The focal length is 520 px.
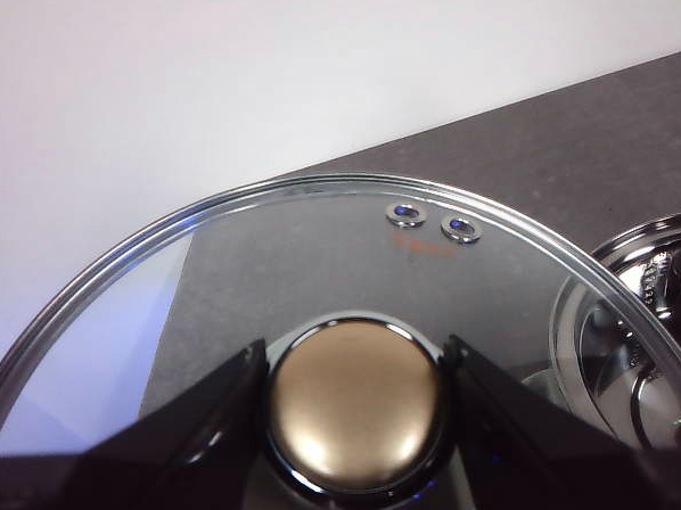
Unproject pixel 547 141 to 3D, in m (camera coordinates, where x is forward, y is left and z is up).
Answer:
(0.734, -0.296, 0.163)

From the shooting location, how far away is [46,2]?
0.627 meters

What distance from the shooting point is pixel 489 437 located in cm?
9.7

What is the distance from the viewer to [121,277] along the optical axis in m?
0.205

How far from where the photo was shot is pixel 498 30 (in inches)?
28.79

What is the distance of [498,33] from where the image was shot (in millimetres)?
735

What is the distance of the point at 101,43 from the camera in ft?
2.198

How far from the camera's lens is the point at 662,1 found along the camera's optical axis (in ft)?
2.376

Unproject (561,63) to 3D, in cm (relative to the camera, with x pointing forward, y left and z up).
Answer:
(78.0, -33.7, 29.3)

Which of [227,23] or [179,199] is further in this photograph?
[179,199]

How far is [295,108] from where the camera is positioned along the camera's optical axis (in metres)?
0.776

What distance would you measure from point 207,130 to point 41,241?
13.08 inches

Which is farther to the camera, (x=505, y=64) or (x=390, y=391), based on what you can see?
(x=505, y=64)

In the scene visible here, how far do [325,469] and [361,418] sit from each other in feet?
0.040

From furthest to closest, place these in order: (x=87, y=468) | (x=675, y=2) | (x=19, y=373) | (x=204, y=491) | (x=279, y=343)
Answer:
(x=675, y=2), (x=19, y=373), (x=279, y=343), (x=204, y=491), (x=87, y=468)

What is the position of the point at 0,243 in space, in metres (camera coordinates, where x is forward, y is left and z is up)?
(0.833, 0.534, 0.019)

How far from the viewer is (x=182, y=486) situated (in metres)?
0.081

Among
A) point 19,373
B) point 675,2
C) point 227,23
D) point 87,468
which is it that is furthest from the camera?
point 675,2

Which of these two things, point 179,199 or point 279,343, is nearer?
point 279,343

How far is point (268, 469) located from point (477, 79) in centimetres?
77.3

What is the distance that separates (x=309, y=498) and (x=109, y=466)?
0.154 feet

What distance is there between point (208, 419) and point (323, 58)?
0.708 m

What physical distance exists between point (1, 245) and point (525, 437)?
943 mm
